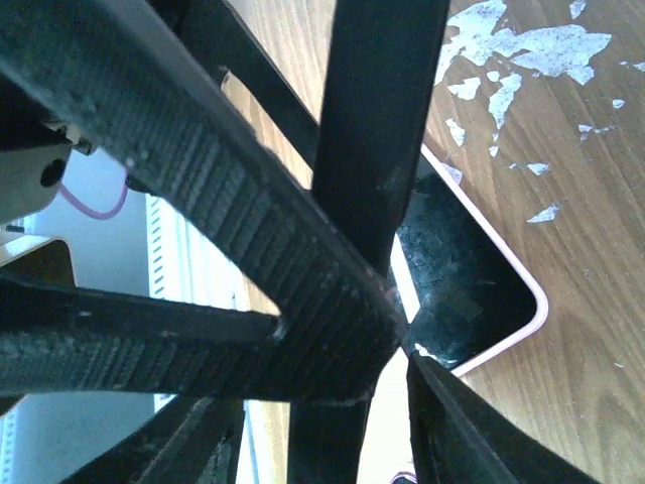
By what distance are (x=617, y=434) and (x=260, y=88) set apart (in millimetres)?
189

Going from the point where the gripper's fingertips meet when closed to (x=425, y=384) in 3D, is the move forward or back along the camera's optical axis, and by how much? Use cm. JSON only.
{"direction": "back", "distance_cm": 1.9}

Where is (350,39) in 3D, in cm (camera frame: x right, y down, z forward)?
(0.3, -2.6, 4.9)

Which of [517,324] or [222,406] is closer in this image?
[222,406]

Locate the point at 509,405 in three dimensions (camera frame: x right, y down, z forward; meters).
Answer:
(0.086, 0.076, 0.182)

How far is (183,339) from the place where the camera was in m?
0.05

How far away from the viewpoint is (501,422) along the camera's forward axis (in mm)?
64

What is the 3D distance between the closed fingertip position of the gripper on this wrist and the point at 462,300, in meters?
0.12

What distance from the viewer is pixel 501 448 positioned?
0.06 metres

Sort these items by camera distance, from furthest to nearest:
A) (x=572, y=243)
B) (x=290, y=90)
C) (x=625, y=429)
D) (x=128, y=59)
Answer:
(x=572, y=243) → (x=625, y=429) → (x=290, y=90) → (x=128, y=59)

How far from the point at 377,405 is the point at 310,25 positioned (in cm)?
29.1

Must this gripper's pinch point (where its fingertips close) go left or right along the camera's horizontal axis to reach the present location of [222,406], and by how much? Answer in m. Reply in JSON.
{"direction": "left", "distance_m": 0.019}

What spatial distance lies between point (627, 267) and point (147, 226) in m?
0.41

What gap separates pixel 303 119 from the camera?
120mm

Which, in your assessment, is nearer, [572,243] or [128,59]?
[128,59]

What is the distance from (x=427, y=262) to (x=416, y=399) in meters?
0.14

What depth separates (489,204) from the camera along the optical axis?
8.11 inches

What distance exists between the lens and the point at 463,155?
0.721 feet

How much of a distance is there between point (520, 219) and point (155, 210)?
35.2 cm

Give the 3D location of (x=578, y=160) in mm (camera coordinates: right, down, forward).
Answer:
(120, -39, 184)

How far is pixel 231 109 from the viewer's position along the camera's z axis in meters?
0.04

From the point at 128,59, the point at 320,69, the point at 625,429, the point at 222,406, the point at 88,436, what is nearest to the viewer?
the point at 128,59

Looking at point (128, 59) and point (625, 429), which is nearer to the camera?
point (128, 59)

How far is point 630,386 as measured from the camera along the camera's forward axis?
0.16 m

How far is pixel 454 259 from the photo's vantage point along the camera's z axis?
19.9cm

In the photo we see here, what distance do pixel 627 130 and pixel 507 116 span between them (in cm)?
5.4

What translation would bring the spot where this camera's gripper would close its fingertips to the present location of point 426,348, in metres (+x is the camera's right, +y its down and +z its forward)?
(0.052, 0.020, 0.105)
